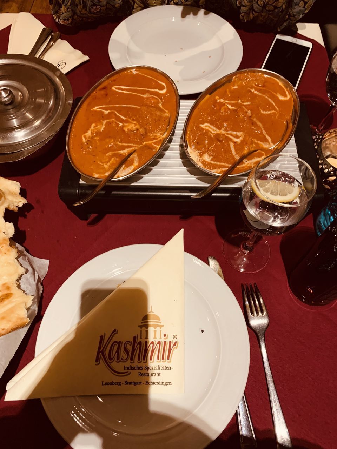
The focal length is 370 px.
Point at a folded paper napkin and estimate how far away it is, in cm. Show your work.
Location: (119, 340)
Edges: (5, 399), (183, 291)
Span in pixels = sqrt((183 - 5)**2 + (399 - 291)**2) = 208 px
Actual span ~ 24.2 cm
Depth = focal length * actual span / span in pixels = 370 * 24.2 / 208 = 43.0 cm
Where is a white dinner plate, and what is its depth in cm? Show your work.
Location: (178, 45)
Edges: (112, 35), (241, 54)
Span in pixels = sqrt((241 - 112)**2 + (54 - 35)**2) = 130 px
Actual span ~ 24.0 cm
Depth = focal length * actual span / span in pixels = 370 * 24.0 / 130 = 68.3 cm
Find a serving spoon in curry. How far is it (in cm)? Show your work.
Location: (231, 168)
Edges: (191, 197), (288, 126)
Span in pixels = sqrt((288 - 191)**2 + (197 - 126)**2) = 120 px
Actual span ~ 16.0 cm
Depth = focal length * actual span / span in pixels = 370 * 16.0 / 120 = 49.3 cm
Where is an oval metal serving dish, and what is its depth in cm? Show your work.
Location: (227, 80)
Edges: (182, 135), (297, 95)
Span in pixels = sqrt((297 - 182)**2 + (135 - 95)**2) = 122 px
Actual span ~ 18.3 cm
Depth = focal length * actual span / span in pixels = 370 * 18.3 / 122 = 55.5 cm
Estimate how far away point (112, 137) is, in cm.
53.8
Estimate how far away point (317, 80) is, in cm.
66.1
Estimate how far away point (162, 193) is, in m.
0.507
